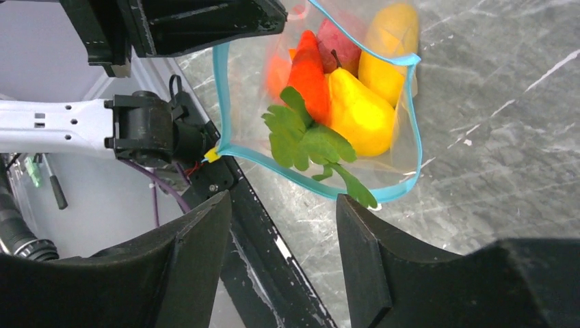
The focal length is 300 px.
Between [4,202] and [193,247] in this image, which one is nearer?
[193,247]

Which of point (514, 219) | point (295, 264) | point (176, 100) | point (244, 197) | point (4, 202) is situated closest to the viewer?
point (514, 219)

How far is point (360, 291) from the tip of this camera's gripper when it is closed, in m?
0.062

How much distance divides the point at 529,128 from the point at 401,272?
1.102 ft

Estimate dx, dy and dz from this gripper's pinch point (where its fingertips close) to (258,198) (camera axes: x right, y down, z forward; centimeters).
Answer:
(-4.8, 3.4, 28.4)

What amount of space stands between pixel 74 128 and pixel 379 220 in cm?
35.6

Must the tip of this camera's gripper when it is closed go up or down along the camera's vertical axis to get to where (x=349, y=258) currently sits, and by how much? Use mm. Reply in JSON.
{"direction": "down", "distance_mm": 20}

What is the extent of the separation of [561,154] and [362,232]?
1.040ft

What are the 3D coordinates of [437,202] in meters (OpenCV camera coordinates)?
(0.161, 0.045, 0.335)

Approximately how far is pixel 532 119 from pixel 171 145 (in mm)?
414

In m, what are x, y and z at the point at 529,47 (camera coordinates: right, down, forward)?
(0.250, -0.123, 0.314)

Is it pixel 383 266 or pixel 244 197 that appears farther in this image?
pixel 244 197

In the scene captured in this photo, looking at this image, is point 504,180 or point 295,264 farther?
point 295,264

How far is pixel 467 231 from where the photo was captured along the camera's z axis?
31.9 centimetres

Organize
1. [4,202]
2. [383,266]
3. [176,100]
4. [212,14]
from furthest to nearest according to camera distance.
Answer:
1. [4,202]
2. [176,100]
3. [212,14]
4. [383,266]

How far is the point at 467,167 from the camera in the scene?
326 mm

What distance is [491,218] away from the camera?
1.023ft

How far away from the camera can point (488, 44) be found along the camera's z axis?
0.330 metres

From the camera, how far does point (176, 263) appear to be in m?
0.084

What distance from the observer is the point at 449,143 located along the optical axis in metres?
0.336

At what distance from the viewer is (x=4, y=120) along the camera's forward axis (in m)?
0.301

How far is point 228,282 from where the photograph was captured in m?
0.431

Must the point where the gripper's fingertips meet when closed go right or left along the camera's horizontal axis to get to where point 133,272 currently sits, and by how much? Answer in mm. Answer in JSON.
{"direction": "left", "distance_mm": 28}

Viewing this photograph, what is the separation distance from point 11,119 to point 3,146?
3.0 cm

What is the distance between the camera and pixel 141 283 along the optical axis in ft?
0.215

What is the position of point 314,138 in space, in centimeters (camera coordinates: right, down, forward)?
(1.3, -1.7, 20.7)

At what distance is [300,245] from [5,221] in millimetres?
657
